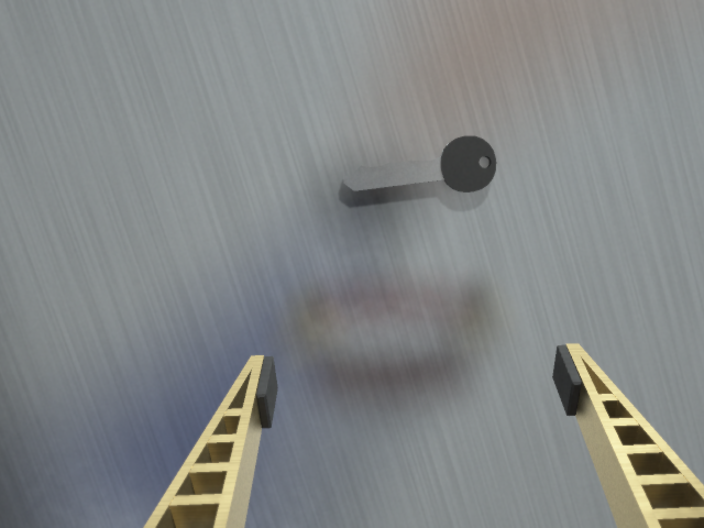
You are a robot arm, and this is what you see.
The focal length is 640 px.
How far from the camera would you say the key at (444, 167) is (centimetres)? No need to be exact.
21 centimetres.
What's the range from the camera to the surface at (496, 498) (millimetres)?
226 millimetres.
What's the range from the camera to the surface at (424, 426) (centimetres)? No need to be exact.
22 centimetres.
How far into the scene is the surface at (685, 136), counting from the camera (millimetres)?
211 millimetres.
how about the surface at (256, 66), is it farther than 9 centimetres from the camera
Yes.
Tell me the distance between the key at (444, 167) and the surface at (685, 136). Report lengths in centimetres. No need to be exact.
8 centimetres.
